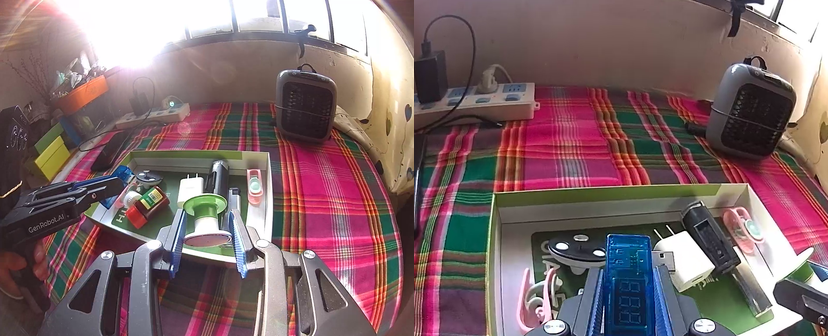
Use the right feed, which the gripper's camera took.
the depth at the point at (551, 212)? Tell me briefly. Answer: 21.2 centimeters, roughly.
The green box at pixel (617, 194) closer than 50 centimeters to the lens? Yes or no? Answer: yes
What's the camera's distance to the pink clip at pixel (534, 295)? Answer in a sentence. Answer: I'd estimate 15.1 centimeters.
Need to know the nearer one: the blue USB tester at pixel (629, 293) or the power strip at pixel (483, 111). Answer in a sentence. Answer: The blue USB tester is closer.
